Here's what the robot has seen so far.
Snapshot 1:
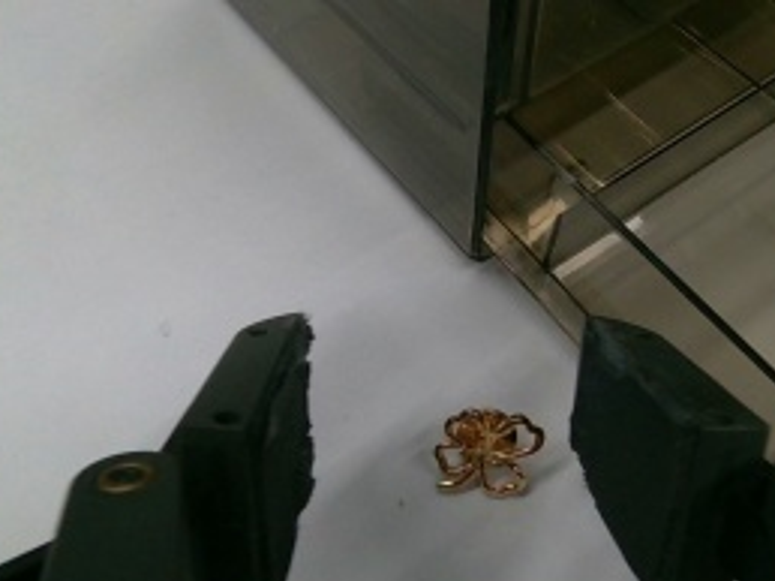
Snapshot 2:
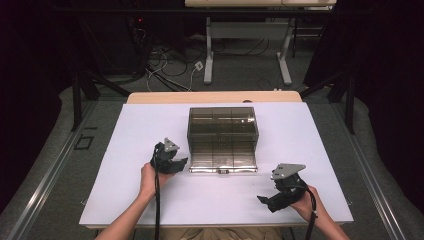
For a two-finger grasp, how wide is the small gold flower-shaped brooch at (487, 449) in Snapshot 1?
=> 16 millimeters
